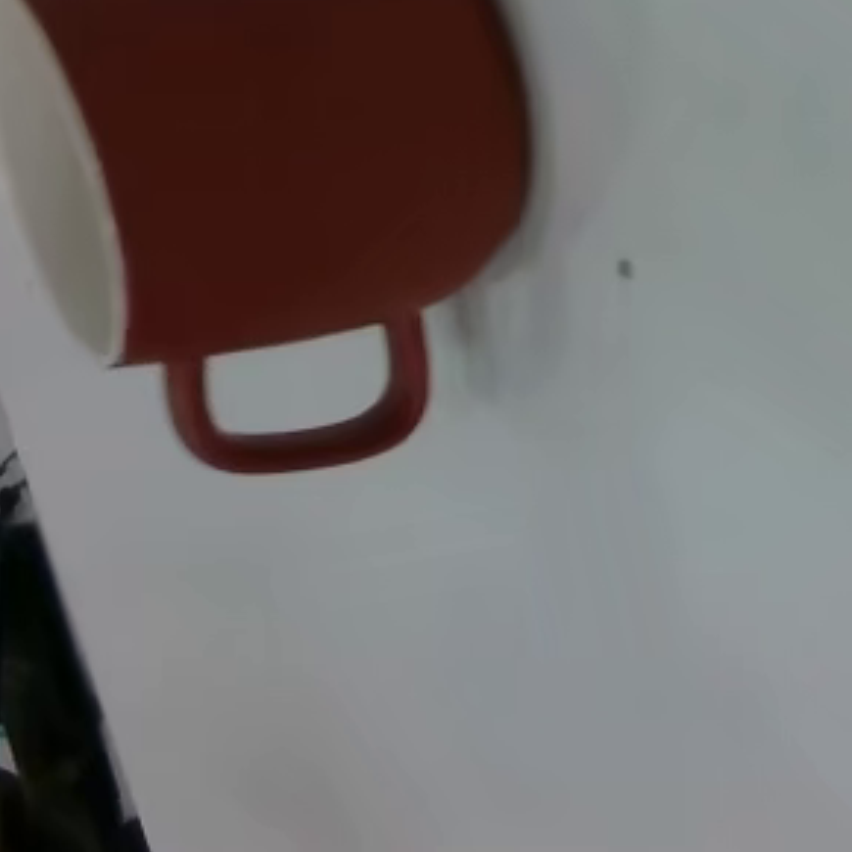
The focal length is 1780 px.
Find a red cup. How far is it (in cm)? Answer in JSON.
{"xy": [257, 95], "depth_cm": 33.0}
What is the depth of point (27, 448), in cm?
90.6
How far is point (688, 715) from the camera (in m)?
0.383
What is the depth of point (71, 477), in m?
0.843
